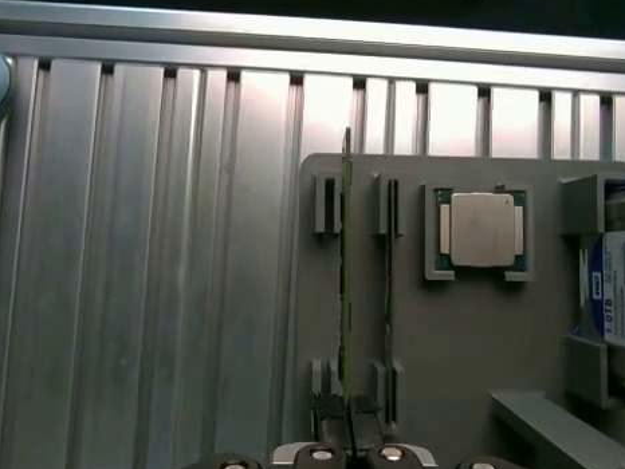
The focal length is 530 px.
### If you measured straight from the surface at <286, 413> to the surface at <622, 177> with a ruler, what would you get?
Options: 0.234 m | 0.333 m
0.234 m

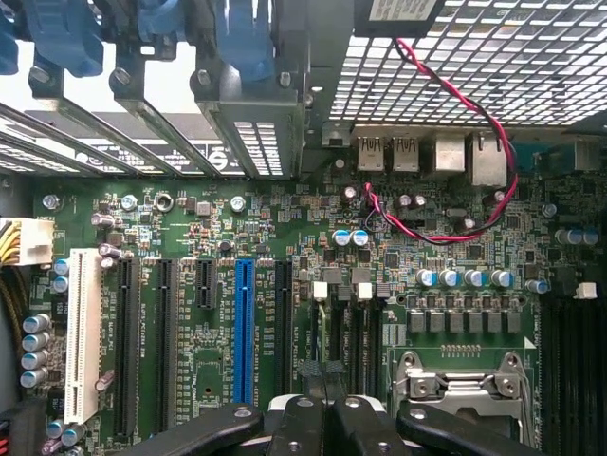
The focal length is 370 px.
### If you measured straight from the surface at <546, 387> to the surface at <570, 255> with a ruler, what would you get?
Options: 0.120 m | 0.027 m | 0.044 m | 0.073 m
0.073 m

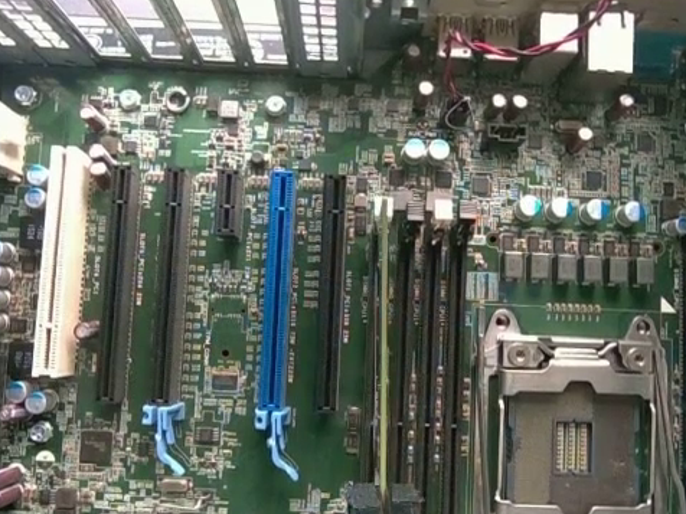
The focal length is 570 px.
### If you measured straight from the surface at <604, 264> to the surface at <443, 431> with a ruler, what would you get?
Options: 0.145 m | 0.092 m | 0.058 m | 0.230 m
0.092 m

